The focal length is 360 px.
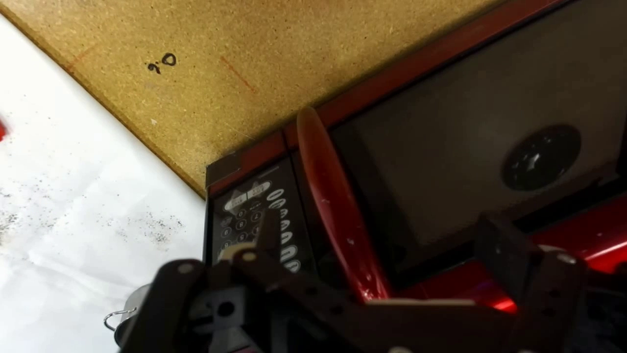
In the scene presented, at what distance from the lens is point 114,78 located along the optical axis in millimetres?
355

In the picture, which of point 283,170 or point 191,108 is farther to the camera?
point 191,108

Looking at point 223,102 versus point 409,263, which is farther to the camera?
point 223,102

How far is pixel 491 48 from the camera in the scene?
0.320 meters

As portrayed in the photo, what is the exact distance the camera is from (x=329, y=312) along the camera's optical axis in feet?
0.275

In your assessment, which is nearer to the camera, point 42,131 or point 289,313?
point 289,313

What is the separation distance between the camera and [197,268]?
0.107m

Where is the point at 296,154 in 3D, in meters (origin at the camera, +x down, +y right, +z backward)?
(-0.023, -0.016, -0.341)

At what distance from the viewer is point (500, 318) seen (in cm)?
9.0

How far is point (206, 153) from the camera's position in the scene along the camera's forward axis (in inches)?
16.73

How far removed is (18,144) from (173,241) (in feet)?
0.666

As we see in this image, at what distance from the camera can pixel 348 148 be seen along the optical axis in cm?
31.7

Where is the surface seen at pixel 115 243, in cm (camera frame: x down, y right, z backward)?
(8.6, -25.9, -47.3)

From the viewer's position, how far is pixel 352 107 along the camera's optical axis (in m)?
0.353

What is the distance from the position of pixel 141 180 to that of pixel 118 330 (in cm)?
22.7

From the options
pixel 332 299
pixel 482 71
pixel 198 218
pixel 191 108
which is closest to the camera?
pixel 332 299

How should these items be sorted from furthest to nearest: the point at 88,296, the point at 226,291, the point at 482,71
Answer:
the point at 88,296 > the point at 482,71 > the point at 226,291

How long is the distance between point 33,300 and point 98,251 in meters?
0.138

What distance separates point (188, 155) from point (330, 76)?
7.41 inches

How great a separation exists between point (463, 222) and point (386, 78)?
0.609ft

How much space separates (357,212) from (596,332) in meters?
0.121

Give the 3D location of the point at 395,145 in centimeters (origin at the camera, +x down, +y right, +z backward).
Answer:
(-2.7, 6.8, -29.4)

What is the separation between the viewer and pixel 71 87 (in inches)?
13.68
